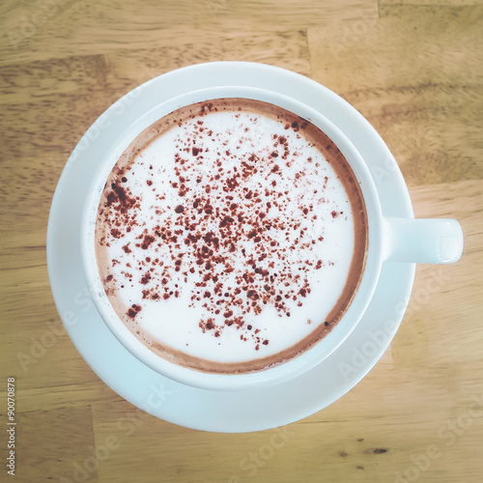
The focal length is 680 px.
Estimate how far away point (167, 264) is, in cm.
25.0
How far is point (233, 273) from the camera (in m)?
0.251
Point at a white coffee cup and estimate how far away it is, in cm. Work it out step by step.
Position in the image: (380, 241)
Endpoints: (84, 239), (461, 244)
Size in the image = sqrt((461 - 84)**2 + (244 - 239)**2) = 377 px
Physical size ~ 13.1 cm
Depth = focal length * physical size / size in the image = 680 * 13.1 / 377 = 23.6 cm
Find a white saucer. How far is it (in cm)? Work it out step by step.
Position in the image: (221, 401)
Endpoints: (160, 76), (273, 427)
Size in the image = sqrt((273 - 160)**2 + (427 - 76)**2) = 369 px
Physical size ~ 14.4 cm
Depth = focal length * physical size / size in the image = 680 * 14.4 / 369 = 26.5 cm
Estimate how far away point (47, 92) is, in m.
0.291
